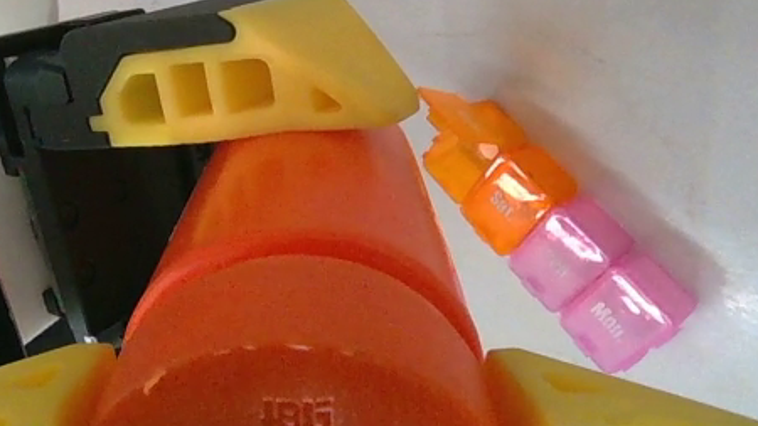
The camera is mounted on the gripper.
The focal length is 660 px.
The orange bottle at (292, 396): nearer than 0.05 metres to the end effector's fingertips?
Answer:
yes
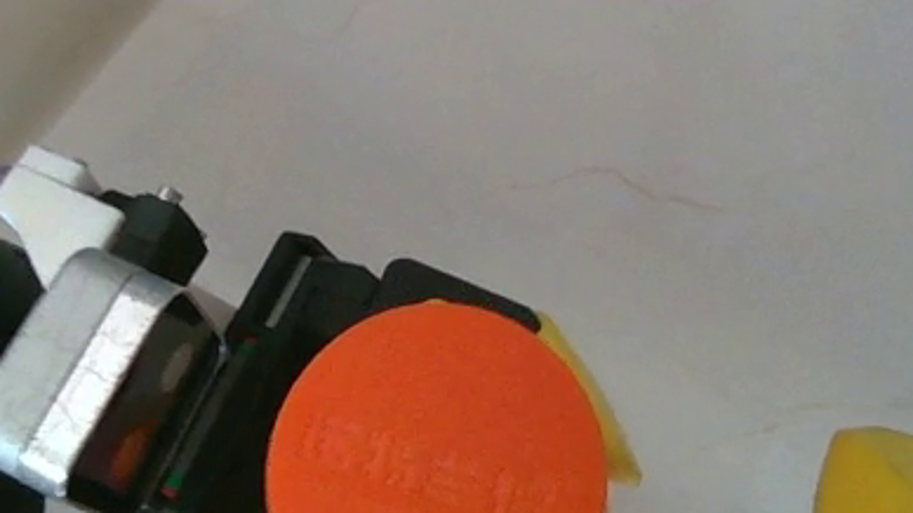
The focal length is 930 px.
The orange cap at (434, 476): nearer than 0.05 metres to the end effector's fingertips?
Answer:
yes
